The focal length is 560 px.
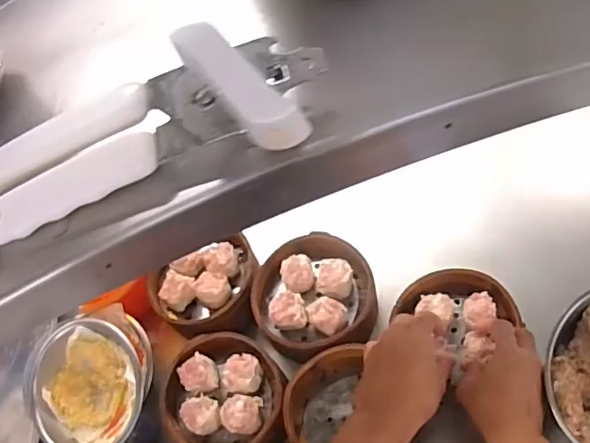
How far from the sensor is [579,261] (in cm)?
67.1

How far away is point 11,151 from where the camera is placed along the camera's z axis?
9.91 inches

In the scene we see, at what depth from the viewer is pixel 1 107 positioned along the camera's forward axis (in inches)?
12.76

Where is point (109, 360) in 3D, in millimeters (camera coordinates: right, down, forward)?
(-217, 153, 604)

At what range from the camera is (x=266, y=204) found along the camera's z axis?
25.9 cm

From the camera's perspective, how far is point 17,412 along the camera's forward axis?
587 mm

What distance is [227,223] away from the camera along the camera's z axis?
263 mm

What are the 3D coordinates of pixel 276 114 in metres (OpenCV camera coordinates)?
(-0.007, -0.039, 0.198)

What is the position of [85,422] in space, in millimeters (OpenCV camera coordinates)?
(-249, 222, 584)

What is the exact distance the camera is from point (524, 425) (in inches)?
16.98

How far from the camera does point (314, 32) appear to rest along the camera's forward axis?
28.5 centimetres

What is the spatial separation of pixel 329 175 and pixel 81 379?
485 mm

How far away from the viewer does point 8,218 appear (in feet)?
0.797
